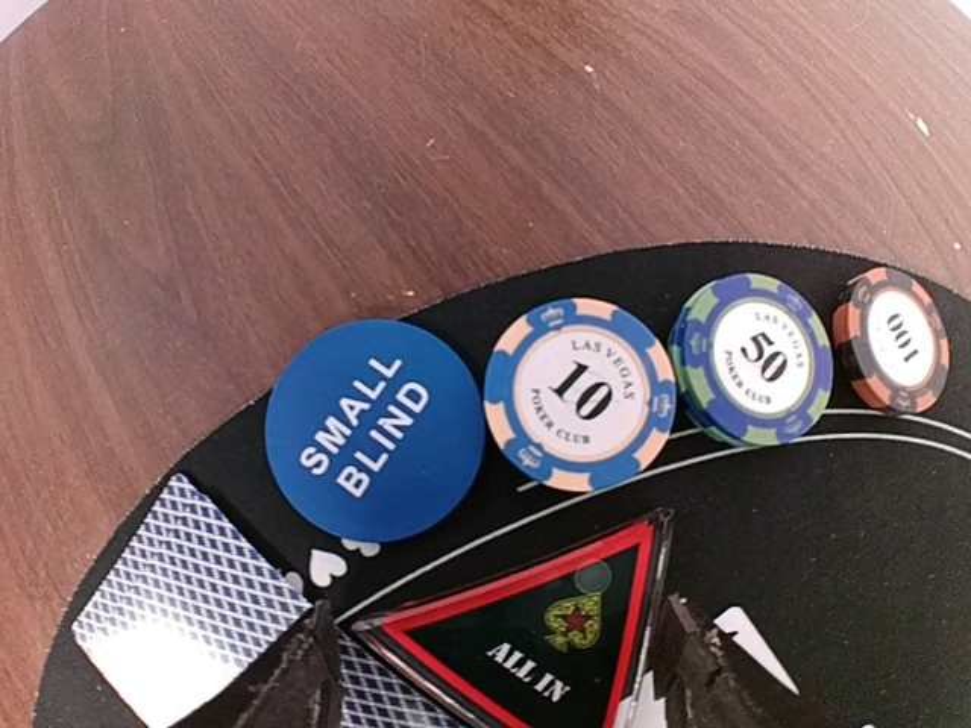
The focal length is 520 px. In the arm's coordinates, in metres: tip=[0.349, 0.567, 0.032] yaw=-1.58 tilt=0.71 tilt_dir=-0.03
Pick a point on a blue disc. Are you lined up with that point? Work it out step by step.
Blue disc: pixel (375, 425)
Spot straight below the gripper: (500, 629)
Gap right in the image ≈ -0.025 m
Gap up in the image ≈ 0.044 m
Image right, in the arm's axes = (cos(yaw), sin(yaw)) = (cos(-1.58), sin(-1.58)) = (-0.009, -1.000)
Image up, in the arm's axes = (-sin(yaw), cos(yaw)) = (1.000, -0.009)
Move = gap right × image right + gap up × image up = -0.025 × (-0.009, -1.000) + 0.044 × (1.000, -0.009) = (0.044, 0.025) m
Target = tip + move = (0.349, 0.567) + (0.044, 0.025) = (0.393, 0.592) m
Length of the move = √(0.044² + 0.025²) = 0.051 m
Lined up (within 0.02 m)? 0.051 ≥ 0.02, so no
